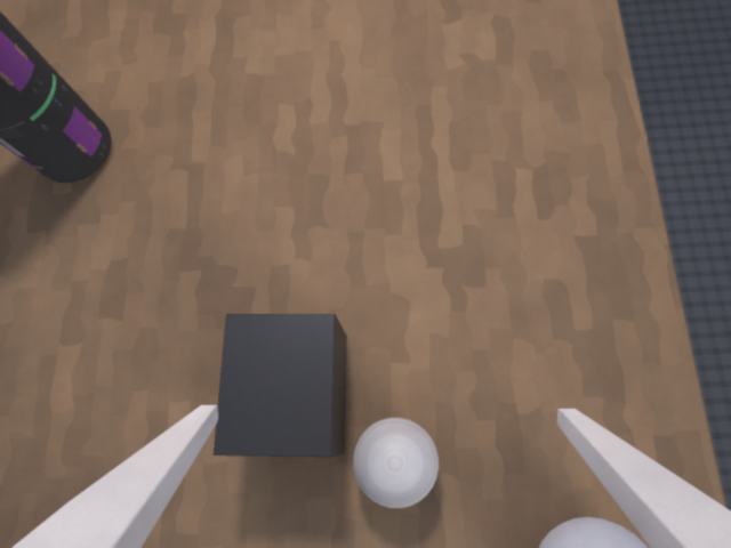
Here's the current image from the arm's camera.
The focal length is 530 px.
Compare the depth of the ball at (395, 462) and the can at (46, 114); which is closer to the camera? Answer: The ball
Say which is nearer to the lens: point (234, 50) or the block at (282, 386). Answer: The block at (282, 386)
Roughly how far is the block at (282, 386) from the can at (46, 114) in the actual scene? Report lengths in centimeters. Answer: Approximately 20.5 centimetres
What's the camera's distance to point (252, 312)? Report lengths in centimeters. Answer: Approximately 31.8 centimetres
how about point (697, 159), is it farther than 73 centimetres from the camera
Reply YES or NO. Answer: YES
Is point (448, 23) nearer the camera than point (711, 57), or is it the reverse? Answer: Point (448, 23)
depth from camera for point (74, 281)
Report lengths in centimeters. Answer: Approximately 33.1 centimetres
